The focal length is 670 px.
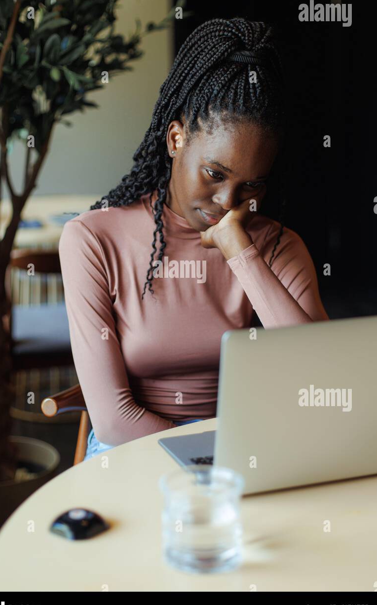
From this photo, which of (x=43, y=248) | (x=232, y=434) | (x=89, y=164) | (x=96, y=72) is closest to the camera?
(x=232, y=434)

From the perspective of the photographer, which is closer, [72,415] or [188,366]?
[188,366]

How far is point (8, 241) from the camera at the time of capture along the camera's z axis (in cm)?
184

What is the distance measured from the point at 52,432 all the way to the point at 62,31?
1729 mm

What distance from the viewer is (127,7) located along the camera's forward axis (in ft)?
11.7

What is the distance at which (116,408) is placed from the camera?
1.20m

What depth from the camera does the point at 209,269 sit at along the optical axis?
1.39 metres

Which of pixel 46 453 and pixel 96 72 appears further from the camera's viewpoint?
pixel 46 453

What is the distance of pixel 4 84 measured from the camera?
1598 mm

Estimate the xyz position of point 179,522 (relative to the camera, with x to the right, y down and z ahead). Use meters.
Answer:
(-0.01, 0.22, 0.68)

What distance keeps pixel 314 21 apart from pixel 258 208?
9.38 ft

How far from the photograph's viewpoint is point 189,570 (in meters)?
0.67

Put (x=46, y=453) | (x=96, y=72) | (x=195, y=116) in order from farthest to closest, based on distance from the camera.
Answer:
1. (x=46, y=453)
2. (x=96, y=72)
3. (x=195, y=116)

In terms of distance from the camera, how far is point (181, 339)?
1.32 meters

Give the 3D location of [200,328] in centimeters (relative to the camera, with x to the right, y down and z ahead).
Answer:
(2, 5, 134)

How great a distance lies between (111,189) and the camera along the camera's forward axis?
1.46 metres

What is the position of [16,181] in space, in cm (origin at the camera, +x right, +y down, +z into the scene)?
(-96, -67, 371)

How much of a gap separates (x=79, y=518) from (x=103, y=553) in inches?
2.2

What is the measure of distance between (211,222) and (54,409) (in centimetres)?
47

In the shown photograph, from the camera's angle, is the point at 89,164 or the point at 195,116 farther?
the point at 89,164

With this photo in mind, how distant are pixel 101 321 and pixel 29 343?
3.95ft

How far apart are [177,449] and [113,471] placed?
10cm

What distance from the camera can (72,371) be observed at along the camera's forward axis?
137 inches
